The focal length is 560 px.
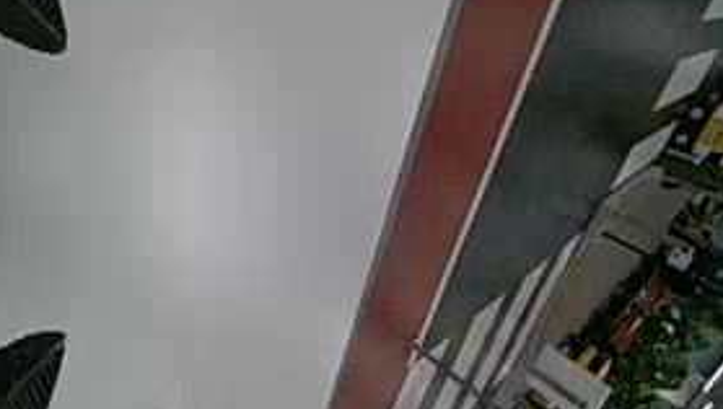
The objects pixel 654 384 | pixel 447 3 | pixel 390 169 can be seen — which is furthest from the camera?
pixel 654 384

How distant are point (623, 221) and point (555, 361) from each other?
1.97 meters

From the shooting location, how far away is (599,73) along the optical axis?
400.6 centimetres

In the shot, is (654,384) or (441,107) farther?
(654,384)

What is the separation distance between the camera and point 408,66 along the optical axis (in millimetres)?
505

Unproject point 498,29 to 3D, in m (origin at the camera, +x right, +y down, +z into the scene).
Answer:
(0.603, -0.785, 2.586)

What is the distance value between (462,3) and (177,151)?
82.53 inches

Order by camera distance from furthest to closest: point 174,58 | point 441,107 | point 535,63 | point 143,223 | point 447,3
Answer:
point 535,63 > point 441,107 > point 447,3 > point 143,223 > point 174,58

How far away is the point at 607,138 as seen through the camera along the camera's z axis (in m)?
5.09

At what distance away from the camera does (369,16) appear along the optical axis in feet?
1.41

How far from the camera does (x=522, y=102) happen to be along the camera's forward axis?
3.16m

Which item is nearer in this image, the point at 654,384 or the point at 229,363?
the point at 229,363

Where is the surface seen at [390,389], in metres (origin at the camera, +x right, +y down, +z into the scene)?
(0.183, 1.282, 3.972)

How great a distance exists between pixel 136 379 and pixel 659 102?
21.609ft

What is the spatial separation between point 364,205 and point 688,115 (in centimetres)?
857.0

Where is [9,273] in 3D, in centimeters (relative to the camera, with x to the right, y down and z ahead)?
(-19.7, 3.9, 29.2)

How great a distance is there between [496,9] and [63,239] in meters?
2.43

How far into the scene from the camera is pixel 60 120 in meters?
0.27

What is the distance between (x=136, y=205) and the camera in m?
0.34

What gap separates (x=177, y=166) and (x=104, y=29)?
107 mm

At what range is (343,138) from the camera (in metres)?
0.48

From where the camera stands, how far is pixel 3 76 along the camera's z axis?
24.0 cm

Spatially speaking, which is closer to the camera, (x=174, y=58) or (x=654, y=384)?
(x=174, y=58)
